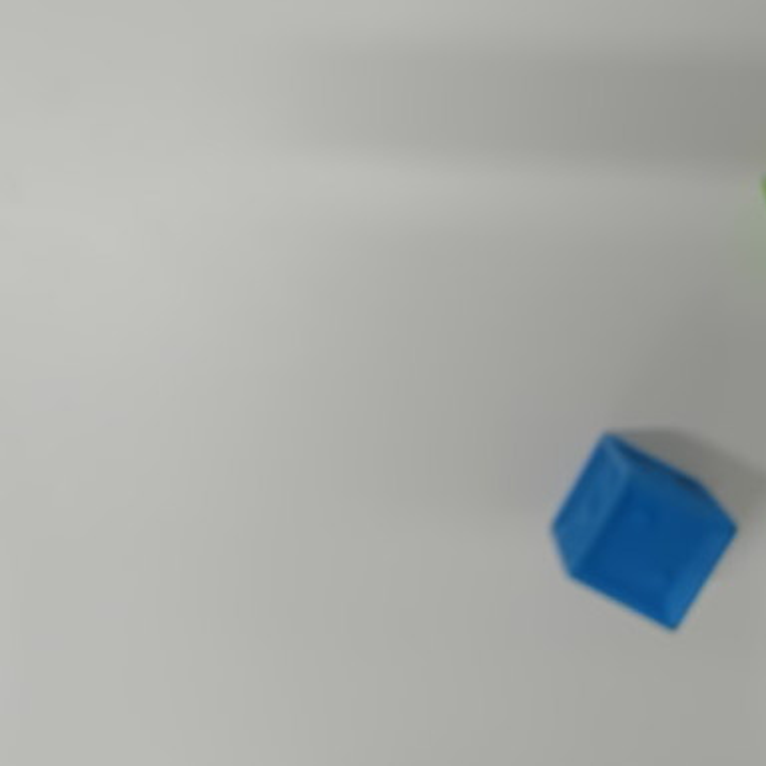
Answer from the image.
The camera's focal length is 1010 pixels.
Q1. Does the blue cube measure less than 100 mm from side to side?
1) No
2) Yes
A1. 2)

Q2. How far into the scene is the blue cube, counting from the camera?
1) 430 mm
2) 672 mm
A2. 1)

